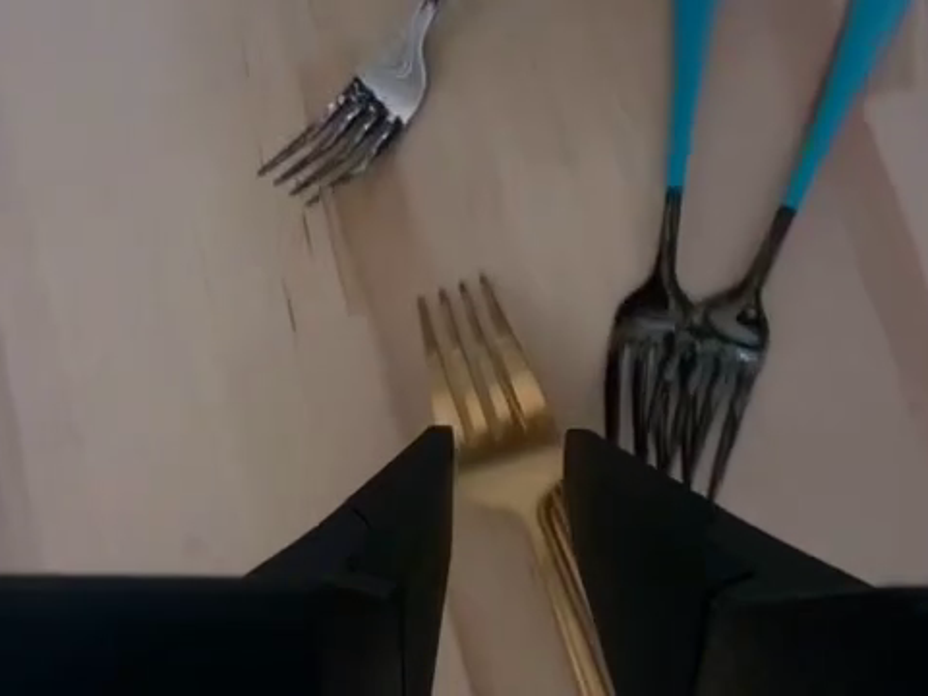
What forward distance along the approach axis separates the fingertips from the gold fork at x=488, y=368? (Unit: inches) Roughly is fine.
2 inches
